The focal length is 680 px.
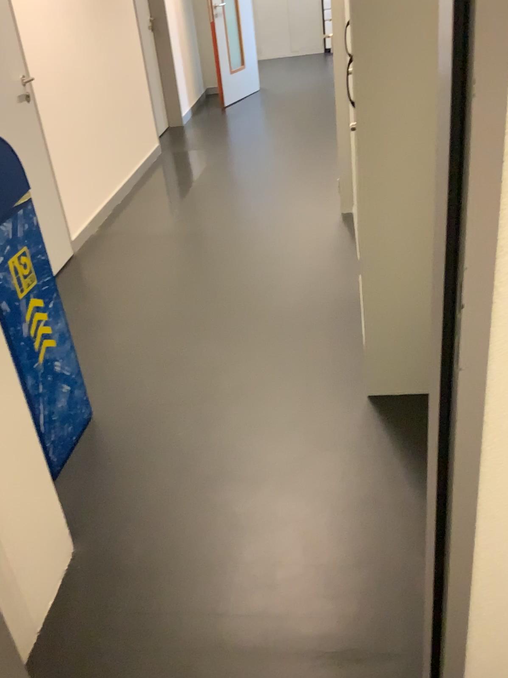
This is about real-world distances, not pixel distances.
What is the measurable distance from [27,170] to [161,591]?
2582 mm

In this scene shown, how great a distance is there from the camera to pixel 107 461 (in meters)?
2.32

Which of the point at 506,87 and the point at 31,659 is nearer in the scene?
the point at 506,87

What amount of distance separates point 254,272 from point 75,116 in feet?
5.47

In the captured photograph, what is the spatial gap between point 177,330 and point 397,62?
159 centimetres

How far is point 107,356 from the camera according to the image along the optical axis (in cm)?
298

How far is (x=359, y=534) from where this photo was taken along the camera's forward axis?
1909mm

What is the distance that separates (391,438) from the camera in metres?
2.29

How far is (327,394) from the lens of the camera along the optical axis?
8.36 ft

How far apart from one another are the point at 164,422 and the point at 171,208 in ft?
8.08

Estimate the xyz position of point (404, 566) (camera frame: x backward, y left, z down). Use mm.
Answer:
(-1786, -393, 595)

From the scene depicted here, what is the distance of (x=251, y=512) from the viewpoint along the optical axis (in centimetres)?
204

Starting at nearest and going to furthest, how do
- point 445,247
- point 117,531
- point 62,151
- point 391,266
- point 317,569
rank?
point 445,247
point 317,569
point 117,531
point 391,266
point 62,151

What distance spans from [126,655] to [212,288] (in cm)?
210

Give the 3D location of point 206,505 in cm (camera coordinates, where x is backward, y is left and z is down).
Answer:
(-208, 15, 51)

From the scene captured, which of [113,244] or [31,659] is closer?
[31,659]

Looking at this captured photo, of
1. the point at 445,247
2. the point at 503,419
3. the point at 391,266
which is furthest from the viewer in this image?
the point at 391,266

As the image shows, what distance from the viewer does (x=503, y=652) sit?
117 centimetres

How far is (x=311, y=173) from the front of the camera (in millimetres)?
5012

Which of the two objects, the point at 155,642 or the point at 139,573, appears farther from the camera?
the point at 139,573

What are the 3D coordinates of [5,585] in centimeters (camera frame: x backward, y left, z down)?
(-155, 57, 56)

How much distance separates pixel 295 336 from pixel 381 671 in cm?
160

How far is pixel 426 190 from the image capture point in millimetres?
1994
